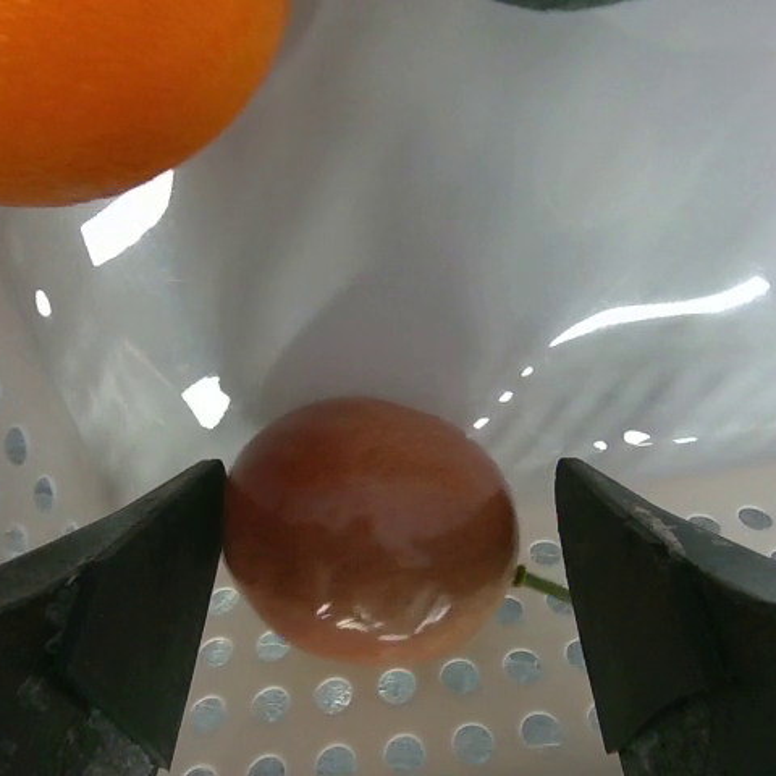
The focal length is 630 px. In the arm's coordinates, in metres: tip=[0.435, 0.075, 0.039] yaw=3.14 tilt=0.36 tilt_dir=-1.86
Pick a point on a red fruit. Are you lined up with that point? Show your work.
Red fruit: pixel (372, 534)
Spot straight below the gripper: (387, 468)
Offset right in the image ≈ -0.006 m
Offset up in the image ≈ 0.007 m (as if seen from straight overhead; perspective puts the point's pixel below the landing spot)
Image right, in the arm's axes = (cos(yaw), sin(yaw)) = (cos(3.14), sin(3.14)) = (-1.000, 0.002)
Image up, in the arm's axes = (-sin(yaw), cos(yaw)) = (-0.002, -1.000)
Move = offset right × image right + offset up × image up = -0.006 × (-1.000, 0.002) + 0.007 × (-0.002, -1.000) = (0.006, -0.007) m
Goal = tip + move = (0.435, 0.075) + (0.006, -0.007) = (0.441, 0.068) m
Length of the move = √(0.006² + (-0.007)²) = 0.009 m
Lined up (within 0.02 m)? 0.009 < 0.02, so yes
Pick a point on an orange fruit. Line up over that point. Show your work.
Orange fruit: pixel (8, 101)
Spot straight below the gripper: (387, 468)
Offset right in the image ≈ -0.044 m
Offset up in the image ≈ 0.085 m
Image right, in the arm's axes = (cos(yaw), sin(yaw)) = (cos(3.14), sin(3.14)) = (-1.000, 0.002)
Image up, in the arm's axes = (-sin(yaw), cos(yaw)) = (-0.002, -1.000)
Move = offset right × image right + offset up × image up = -0.044 × (-1.000, 0.002) + 0.085 × (-0.002, -1.000) = (0.044, -0.085) m
Goal = tip + move = (0.435, 0.075) + (0.044, -0.085) = (0.479, -0.010) m
Length of the move = √(0.044² + (-0.085)²) = 0.096 m
Already lined up (within 0.02 m)? 0.096 ≥ 0.02, so no
